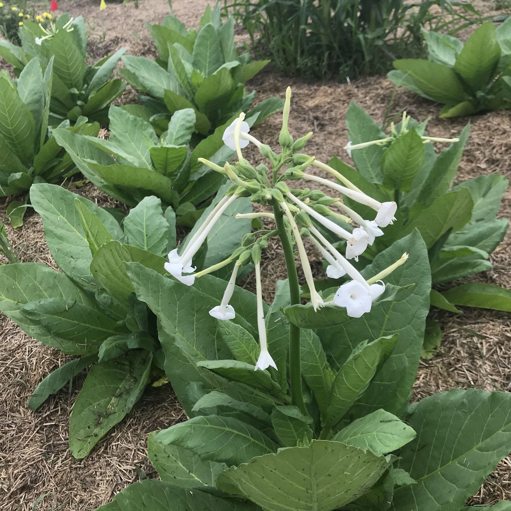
The cluster of white flowers seen at (339, 262) has a width of 15.4 cm.
The true length of the flower tube seen at (262, 326), not its pixel size, is 8.2 cm.
For the white flower petal seen at (353, 298), the width is 2.6 cm.
Of the white flower petal seen at (353, 298) and the large green leaf seen at (389, 324), the shallower in depth is the white flower petal.
